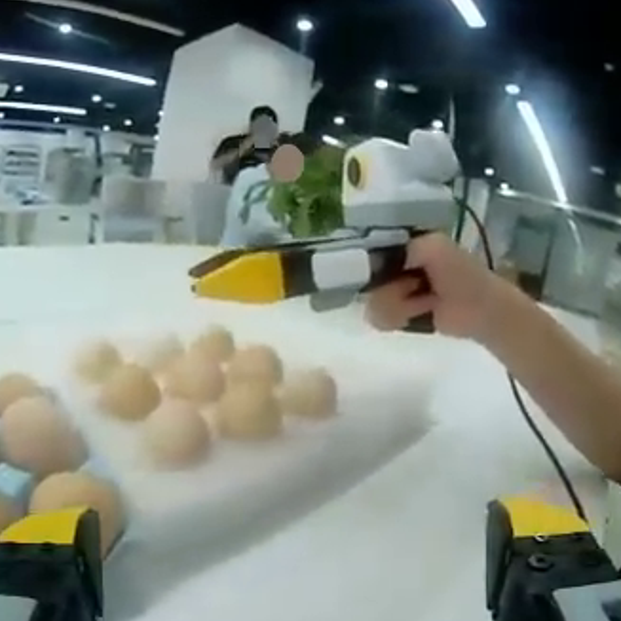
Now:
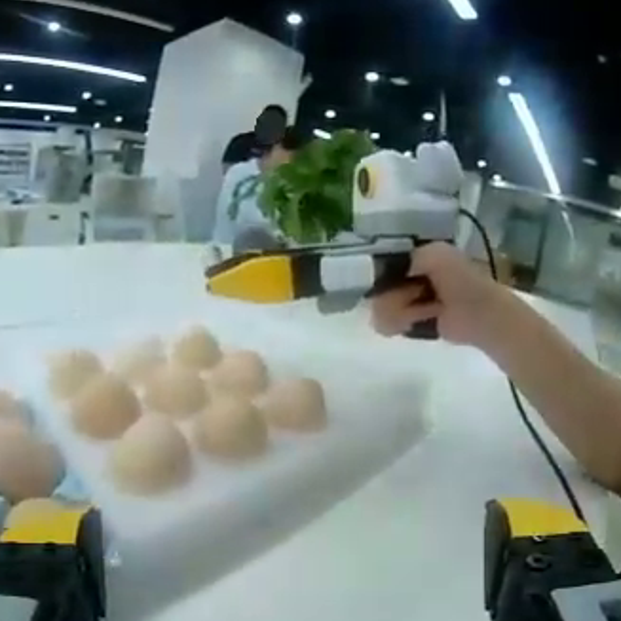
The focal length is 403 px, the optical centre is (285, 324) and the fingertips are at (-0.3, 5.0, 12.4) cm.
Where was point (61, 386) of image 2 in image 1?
[84, 373]
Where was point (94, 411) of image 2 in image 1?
[116, 396]
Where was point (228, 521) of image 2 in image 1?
[245, 500]
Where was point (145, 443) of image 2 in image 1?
[167, 426]
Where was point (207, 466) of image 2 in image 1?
[226, 448]
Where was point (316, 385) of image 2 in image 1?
[329, 378]
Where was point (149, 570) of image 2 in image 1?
[167, 546]
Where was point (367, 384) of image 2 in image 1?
[376, 380]
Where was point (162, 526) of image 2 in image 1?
[181, 505]
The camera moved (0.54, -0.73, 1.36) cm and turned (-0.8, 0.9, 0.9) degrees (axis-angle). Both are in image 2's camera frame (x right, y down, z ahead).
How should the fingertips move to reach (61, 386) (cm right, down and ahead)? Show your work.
Same point in image 1: (84, 373)
Lens distortion: too large to triangulate
Depth by eye ≈ 22.6 cm
Right of the camera ≈ -14.3 cm
Down from the camera ≈ 4.0 cm
From the fingertips = (right, down, depth) - fingertips = (-14.3, 4.0, 22.6) - (-0.3, 5.0, 12.4) = (-14.0, -1.0, 10.2) cm
Would closing now pinch that exact spot? no
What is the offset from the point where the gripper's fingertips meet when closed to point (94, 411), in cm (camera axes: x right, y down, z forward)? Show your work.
Same point in image 1: (116, 396)
Lens distortion: too large to triangulate
Depth by eye ≈ 20.0 cm
Right of the camera ≈ -10.5 cm
Down from the camera ≈ 4.8 cm
From the fingertips = (right, down, depth) - fingertips = (-10.5, 4.8, 20.0) - (-0.3, 5.0, 12.4) = (-10.2, -0.2, 7.6) cm
Would closing now pinch that exact spot? no
